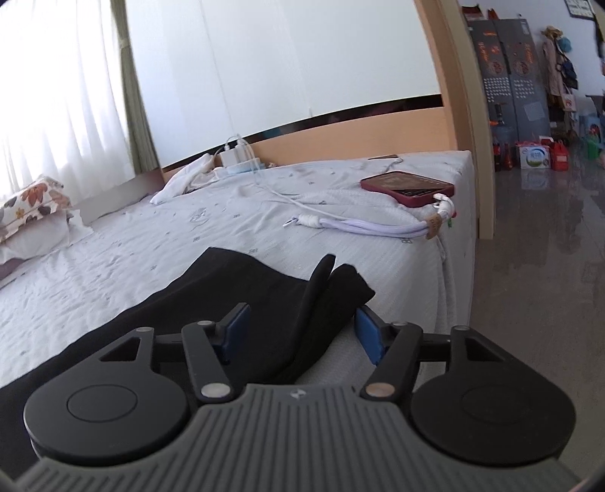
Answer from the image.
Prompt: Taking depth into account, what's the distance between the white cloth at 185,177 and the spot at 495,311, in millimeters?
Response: 1161

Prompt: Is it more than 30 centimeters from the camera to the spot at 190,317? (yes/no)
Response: No.

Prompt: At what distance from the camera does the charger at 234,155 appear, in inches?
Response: 36.0

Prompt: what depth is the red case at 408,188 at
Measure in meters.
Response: 0.351

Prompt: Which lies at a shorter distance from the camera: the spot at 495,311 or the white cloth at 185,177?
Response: spot at 495,311

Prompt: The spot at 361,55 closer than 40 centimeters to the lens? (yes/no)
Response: No.

